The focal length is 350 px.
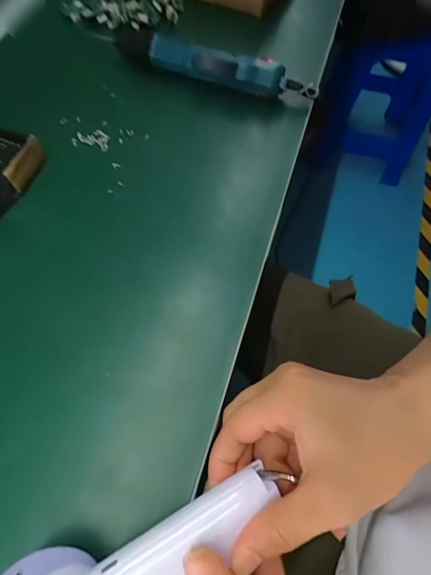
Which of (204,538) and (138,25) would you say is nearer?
(204,538)

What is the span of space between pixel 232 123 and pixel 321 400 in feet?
1.108

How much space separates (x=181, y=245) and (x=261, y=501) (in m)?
0.370

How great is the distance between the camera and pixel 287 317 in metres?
0.435

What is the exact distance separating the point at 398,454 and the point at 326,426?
0.043m

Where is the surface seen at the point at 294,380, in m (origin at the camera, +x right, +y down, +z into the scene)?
(0.045, 0.054, 0.203)

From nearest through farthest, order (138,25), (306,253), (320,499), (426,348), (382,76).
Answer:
1. (320,499)
2. (426,348)
3. (138,25)
4. (382,76)
5. (306,253)

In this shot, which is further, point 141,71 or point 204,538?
point 141,71

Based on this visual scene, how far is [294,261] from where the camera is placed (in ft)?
5.916

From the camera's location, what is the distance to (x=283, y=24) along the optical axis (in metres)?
0.600

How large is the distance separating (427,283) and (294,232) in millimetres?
649

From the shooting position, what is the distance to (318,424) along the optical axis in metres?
0.191

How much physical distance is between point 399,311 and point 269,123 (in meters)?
1.868

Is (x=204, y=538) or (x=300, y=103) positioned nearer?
(x=204, y=538)

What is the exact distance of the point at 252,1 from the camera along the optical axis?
483 mm

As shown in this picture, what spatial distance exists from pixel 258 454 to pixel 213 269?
327mm

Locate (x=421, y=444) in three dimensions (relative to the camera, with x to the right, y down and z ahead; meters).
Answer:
(0.116, 0.088, 0.198)

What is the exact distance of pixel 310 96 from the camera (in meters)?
0.391

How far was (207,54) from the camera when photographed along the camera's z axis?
1.239 ft

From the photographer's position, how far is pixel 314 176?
139.2cm

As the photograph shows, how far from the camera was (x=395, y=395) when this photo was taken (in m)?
0.212

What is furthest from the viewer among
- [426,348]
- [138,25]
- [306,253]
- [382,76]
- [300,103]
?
[306,253]

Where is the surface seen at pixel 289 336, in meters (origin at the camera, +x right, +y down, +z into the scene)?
(0.093, 0.062, 0.446)
